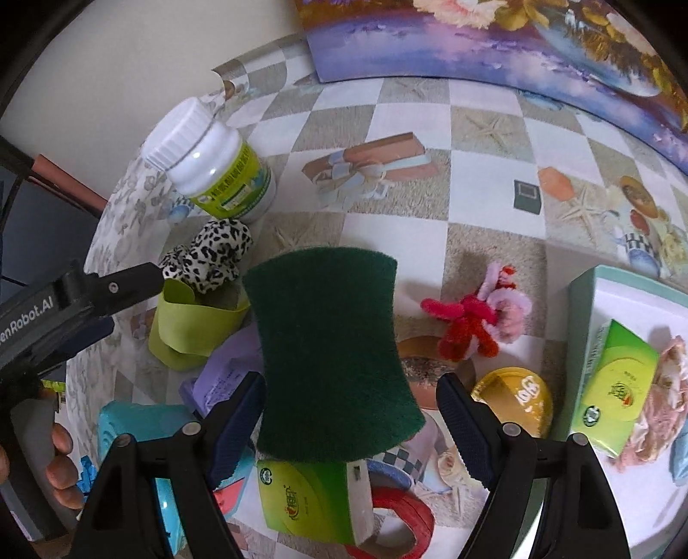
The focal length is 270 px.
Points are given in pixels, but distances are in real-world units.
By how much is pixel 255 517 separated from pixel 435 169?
28.1 cm

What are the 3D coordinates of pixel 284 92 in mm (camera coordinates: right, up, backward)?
(-76, 253, -235)

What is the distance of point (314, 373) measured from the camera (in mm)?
99

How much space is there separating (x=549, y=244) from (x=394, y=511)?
178 mm

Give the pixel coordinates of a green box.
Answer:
(615,387)

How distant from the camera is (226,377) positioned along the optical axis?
12.4cm

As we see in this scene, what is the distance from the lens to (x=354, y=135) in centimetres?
18.4

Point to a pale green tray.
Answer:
(581, 310)

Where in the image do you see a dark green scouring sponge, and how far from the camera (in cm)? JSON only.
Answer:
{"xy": [331, 353], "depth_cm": 10.2}

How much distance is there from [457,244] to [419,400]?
92 mm

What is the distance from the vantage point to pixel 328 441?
90 mm

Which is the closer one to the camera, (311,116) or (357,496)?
(357,496)

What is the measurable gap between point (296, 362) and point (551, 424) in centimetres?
13.6

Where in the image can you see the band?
[185,331]

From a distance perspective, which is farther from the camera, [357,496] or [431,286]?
[431,286]

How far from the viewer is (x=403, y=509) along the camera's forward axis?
10.7 cm

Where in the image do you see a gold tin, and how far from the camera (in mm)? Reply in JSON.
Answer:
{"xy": [516, 400], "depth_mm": 102}

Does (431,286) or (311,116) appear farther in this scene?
(311,116)

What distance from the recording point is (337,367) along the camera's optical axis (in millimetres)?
101

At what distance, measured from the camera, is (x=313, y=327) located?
0.343 ft

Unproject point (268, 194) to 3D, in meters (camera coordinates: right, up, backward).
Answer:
(-0.060, 0.081, -0.179)

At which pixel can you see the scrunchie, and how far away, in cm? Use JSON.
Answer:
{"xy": [211, 254], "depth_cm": 13.9}

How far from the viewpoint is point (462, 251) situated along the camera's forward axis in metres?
0.141
